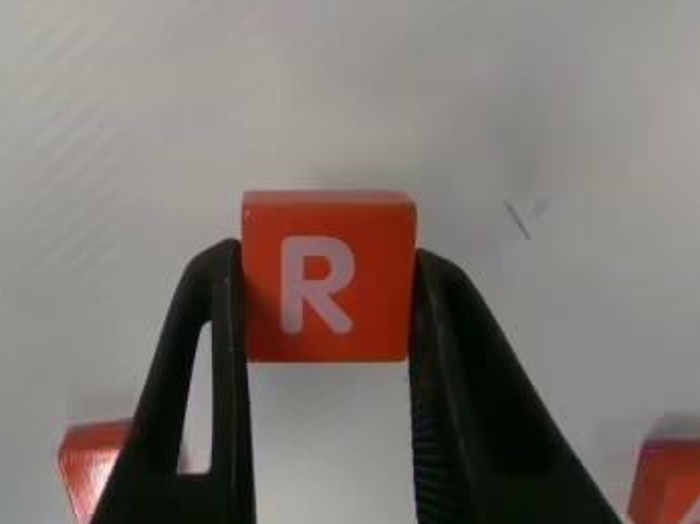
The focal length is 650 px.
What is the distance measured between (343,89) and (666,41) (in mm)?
83

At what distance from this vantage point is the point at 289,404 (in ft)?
0.65

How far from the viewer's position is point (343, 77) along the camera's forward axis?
17.0 cm

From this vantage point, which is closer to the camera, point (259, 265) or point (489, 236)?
point (259, 265)

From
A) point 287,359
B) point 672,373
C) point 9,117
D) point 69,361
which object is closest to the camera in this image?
point 287,359

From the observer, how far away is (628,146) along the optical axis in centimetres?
18.7

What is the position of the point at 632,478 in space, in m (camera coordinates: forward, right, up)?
(0.224, 0.092, -0.072)

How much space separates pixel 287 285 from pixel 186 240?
0.07m

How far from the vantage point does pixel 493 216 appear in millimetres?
188

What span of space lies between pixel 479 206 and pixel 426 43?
46 millimetres

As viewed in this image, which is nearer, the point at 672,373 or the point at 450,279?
the point at 450,279

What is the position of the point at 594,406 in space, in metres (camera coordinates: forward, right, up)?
(0.213, 0.075, -0.046)

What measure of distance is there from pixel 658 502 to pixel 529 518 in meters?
0.17

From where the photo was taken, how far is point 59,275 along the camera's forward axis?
173mm

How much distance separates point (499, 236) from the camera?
0.19 meters

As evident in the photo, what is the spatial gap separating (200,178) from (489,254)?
0.274ft

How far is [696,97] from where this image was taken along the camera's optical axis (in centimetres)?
18.6

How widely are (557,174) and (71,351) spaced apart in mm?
146

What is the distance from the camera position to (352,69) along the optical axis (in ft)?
0.56

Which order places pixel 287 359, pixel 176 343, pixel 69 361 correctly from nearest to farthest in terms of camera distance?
pixel 176 343, pixel 287 359, pixel 69 361

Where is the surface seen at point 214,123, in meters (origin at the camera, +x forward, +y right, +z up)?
(0.168, -0.035, 0.036)

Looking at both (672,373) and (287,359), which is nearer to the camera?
(287,359)

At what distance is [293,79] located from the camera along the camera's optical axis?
0.550ft
